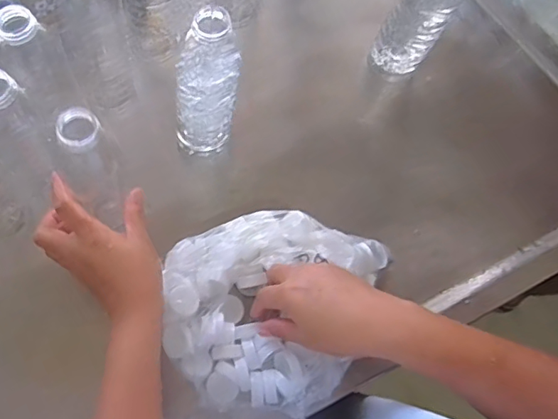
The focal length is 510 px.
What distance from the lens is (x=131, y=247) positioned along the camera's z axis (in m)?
0.42

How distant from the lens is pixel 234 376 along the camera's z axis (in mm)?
477

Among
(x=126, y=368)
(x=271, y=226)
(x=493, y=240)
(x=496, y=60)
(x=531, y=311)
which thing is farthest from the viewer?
(x=531, y=311)

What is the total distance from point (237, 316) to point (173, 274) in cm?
8.0

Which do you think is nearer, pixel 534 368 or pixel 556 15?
pixel 534 368

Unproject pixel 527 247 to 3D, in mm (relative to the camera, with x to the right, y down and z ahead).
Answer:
(257, 40, 598)

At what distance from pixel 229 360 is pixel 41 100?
35.4 centimetres

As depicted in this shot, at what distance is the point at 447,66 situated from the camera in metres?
0.69

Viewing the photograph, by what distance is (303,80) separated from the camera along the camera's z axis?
2.293 feet

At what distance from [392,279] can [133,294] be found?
28.0 cm

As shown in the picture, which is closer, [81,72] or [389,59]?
[81,72]

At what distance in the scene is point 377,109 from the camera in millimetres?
643

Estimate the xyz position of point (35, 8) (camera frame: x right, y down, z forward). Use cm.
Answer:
(-26.5, -22.0, 51.4)

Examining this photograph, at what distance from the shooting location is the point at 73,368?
55.2 centimetres

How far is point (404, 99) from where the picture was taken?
65.6 centimetres

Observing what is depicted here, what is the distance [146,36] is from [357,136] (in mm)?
282

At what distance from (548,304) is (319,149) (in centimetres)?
136.1

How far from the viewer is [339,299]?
16.79 inches

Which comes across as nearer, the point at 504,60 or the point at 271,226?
the point at 271,226

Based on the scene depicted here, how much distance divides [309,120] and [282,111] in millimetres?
48

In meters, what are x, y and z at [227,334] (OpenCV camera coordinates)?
(-0.052, 0.121, 0.489)

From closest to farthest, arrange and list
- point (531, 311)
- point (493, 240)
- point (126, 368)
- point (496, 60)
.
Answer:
point (126, 368) → point (493, 240) → point (496, 60) → point (531, 311)

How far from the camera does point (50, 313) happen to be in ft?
1.79
